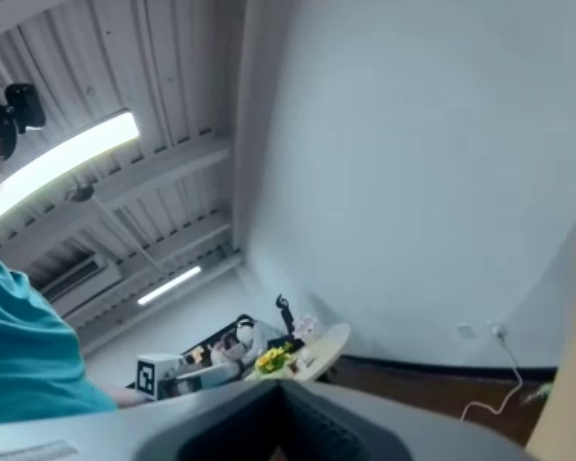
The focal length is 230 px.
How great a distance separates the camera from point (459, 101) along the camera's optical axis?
0.659m

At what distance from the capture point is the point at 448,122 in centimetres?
72.7

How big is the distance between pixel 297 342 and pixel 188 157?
5.762 ft

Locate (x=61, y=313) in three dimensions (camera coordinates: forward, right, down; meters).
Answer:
(2.131, -2.974, 0.960)

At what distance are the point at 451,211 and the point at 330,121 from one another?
73.8 centimetres

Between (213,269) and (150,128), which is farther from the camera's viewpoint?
(213,269)

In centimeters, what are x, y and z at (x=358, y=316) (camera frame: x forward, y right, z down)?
(178.9, 59.2, 70.0)

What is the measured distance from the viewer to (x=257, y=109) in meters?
1.672

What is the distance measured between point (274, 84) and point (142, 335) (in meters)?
4.308

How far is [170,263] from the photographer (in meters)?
3.642

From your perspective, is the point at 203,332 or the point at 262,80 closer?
the point at 262,80

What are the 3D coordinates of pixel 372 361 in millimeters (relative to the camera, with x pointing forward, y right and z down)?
(1856, 797, 1177)

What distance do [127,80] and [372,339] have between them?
2.670 m

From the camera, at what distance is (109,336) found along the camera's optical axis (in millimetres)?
3168

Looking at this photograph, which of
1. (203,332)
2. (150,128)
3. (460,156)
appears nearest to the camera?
(460,156)

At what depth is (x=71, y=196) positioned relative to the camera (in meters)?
1.109

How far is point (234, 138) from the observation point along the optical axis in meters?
1.974

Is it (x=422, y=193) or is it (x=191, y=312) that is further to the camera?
(x=191, y=312)

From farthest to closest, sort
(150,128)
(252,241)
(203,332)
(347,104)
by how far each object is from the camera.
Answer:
1. (203,332)
2. (252,241)
3. (150,128)
4. (347,104)

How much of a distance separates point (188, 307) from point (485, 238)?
14.106ft

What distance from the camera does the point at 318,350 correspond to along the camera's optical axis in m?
1.064

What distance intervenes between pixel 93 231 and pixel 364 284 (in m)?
2.689

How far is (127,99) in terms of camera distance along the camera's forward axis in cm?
137.5
